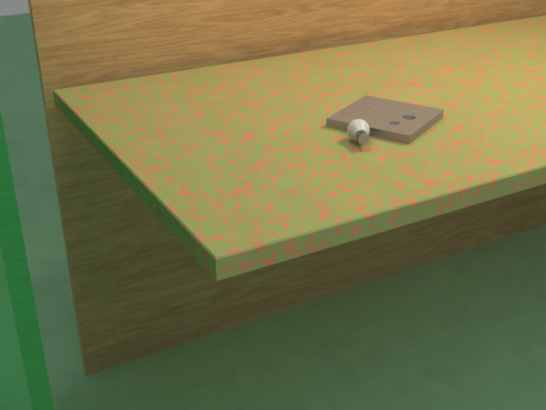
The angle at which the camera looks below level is 26°.
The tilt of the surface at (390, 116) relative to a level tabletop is 0°.
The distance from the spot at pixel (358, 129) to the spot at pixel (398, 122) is 90 mm.
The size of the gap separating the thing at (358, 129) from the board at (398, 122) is 10 mm.
